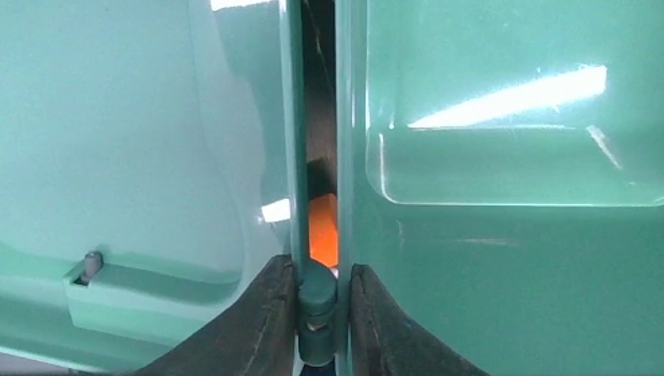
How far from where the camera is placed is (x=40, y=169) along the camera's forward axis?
18.7 cm

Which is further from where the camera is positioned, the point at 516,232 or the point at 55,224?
the point at 516,232

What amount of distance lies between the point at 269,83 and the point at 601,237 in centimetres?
13.6

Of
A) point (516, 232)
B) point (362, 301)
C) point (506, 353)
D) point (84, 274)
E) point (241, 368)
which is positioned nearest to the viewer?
point (241, 368)

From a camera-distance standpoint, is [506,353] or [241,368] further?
[506,353]

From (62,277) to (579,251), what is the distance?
17.7 centimetres

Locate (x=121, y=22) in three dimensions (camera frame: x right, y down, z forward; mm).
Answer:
(-60, -47, 167)

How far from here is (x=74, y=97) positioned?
0.578 ft

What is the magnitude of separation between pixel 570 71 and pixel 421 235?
0.086 m

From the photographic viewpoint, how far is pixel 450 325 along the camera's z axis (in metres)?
0.172

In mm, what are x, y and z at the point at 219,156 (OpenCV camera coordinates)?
(-34, -9, 175)

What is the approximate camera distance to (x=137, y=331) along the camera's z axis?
177mm

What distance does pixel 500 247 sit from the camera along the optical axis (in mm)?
212

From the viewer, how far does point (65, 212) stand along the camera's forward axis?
0.189 m

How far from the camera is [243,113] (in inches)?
6.66

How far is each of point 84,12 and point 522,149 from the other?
0.556 feet

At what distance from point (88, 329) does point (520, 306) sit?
136mm

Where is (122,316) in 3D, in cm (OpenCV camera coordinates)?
(-6.5, 4.0, 17.8)

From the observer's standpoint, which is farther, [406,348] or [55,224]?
[55,224]

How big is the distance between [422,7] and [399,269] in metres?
0.098

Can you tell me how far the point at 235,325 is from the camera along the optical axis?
9.7 centimetres

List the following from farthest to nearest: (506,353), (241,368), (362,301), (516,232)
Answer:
(516,232) > (506,353) > (362,301) > (241,368)

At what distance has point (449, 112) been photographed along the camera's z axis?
0.772 ft
